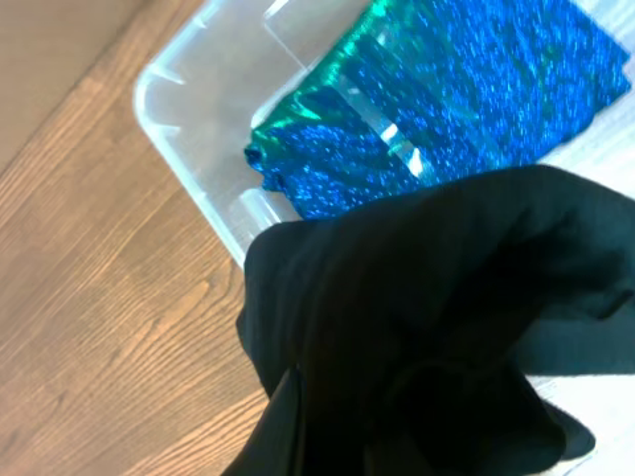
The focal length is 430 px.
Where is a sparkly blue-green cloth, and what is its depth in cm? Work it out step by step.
Position in the image: (458, 83)
Opposite edges: (253, 135), (611, 39)
Span in the image = √((611 - 253)² + (135 - 39)²) = 371 px
Physical span ≈ 25.9 cm
Distance from the camera = focal length × physical span / span in the image = 430 × 25.9 / 371 = 30.0 cm
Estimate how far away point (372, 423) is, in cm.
6.8
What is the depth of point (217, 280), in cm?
43.4
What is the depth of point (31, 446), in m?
0.55
